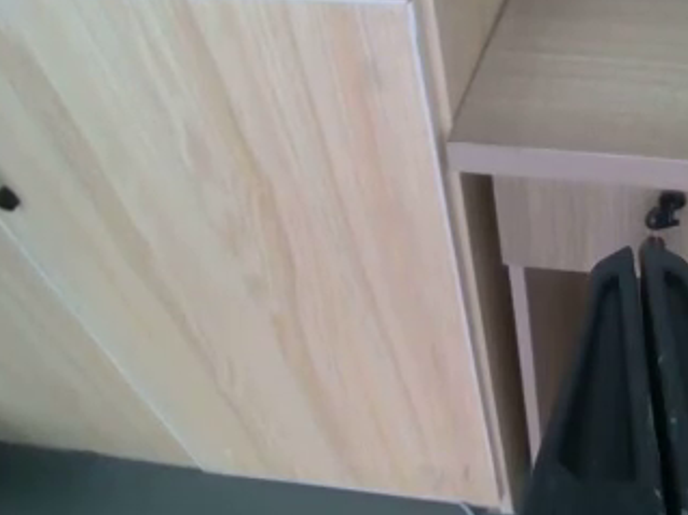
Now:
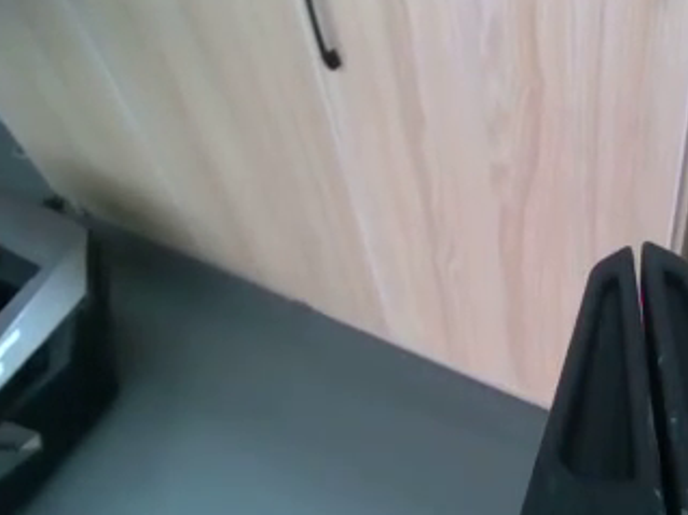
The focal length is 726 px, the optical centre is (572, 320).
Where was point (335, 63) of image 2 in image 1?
[10, 202]
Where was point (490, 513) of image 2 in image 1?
out of view
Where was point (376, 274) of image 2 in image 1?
[155, 409]
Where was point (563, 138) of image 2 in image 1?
[316, 237]
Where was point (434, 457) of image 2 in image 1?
out of view
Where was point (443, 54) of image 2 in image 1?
[142, 172]
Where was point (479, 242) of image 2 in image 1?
[261, 356]
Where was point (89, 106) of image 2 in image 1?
out of view
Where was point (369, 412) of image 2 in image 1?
out of view
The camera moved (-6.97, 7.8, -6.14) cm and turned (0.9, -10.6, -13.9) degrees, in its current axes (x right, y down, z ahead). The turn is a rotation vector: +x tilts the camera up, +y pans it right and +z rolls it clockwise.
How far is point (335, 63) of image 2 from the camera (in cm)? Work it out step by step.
Same point in image 1: (10, 202)
Lens distortion: small
With the camera's turn undone = (10, 202) rotated by (-0.9, 10.6, 13.9) degrees = (237, 124)
Disparity in x = 237 − 335 = -98 px
Pixels from centre = 237 − 572 = -335 px
Depth = (focal length × move right − pixels from centre × move ahead) / disparity = (726 × (-6.97) − (-335) × (-6.14)) / (-98) = (-5060.22 − 2056.9) / (-98) = -7117.12 / (-98) = 72.6 cm
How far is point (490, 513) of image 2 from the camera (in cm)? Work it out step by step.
Same point in image 1: out of view, so can't triangulate
Depth ≈ 99.8 cm
